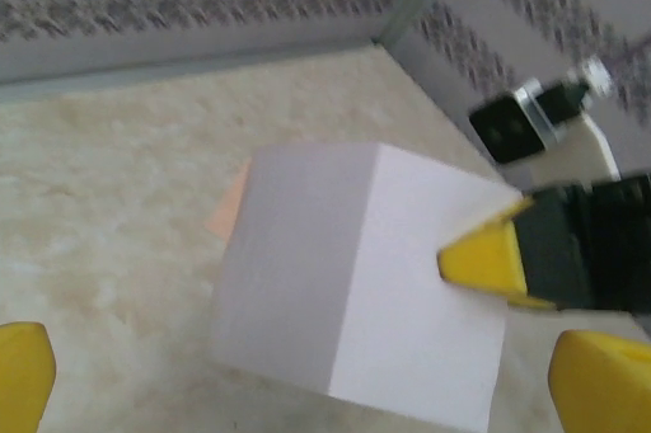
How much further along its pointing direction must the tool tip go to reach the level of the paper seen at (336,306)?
Estimated 11.2cm.

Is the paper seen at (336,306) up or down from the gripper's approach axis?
You'd move down.

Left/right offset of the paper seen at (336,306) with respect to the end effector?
Something like 1.6cm right.

